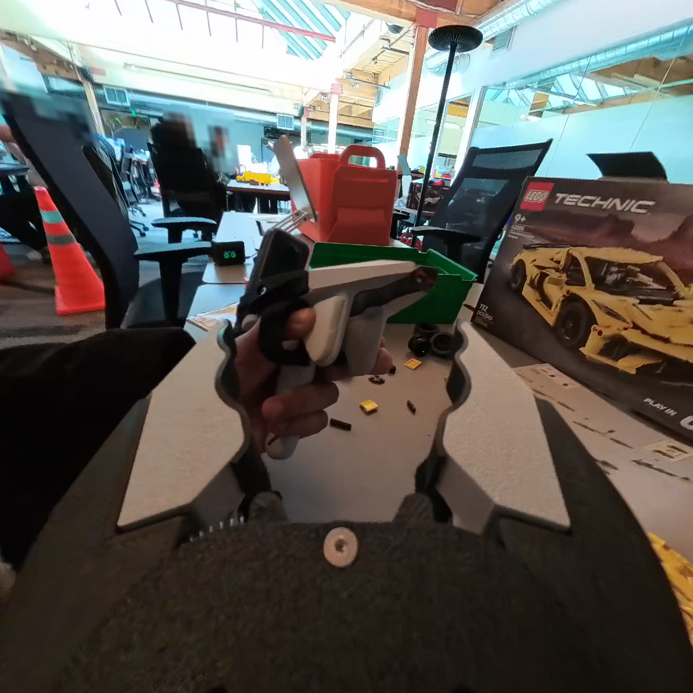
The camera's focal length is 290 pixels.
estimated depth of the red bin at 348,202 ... 96.1 cm
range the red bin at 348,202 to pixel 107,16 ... 622.9 cm
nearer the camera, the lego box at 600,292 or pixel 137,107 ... the lego box at 600,292
